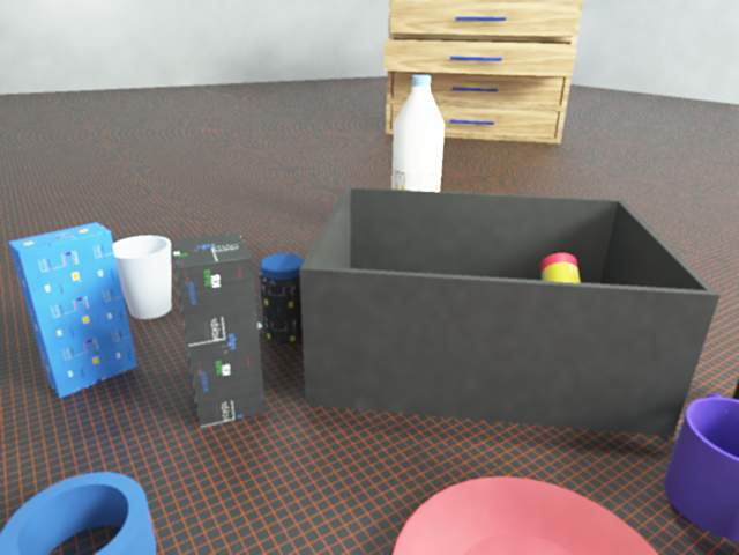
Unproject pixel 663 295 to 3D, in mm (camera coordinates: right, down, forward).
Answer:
(278, 17, 513)

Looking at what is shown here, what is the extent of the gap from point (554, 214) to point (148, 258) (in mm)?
577

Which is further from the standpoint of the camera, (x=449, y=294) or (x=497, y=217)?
(x=497, y=217)

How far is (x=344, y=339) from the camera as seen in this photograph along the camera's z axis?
57.5 cm

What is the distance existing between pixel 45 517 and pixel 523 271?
666 millimetres

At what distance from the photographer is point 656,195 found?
1392mm

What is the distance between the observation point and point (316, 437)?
0.570 m

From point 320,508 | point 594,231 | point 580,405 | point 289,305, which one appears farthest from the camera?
point 594,231

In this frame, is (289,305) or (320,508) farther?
(289,305)

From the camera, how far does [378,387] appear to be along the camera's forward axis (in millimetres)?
597

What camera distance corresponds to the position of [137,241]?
0.804 m

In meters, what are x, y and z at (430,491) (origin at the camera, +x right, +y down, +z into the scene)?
(0.057, 0.200, 0.507)

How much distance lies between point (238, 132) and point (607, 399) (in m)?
1.821

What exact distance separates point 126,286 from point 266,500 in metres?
0.410

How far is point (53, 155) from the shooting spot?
5.558ft

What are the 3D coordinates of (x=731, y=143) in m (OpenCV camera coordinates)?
(1.346, -0.496, 2.019)

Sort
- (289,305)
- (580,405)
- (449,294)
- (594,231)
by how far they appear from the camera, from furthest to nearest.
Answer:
(594,231)
(289,305)
(580,405)
(449,294)

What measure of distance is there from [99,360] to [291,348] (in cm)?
23.0

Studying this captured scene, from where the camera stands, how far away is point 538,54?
66.53 inches

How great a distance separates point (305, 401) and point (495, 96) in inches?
64.37

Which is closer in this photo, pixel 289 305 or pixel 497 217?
pixel 289 305

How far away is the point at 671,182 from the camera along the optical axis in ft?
4.977

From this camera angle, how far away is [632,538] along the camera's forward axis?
0.441m
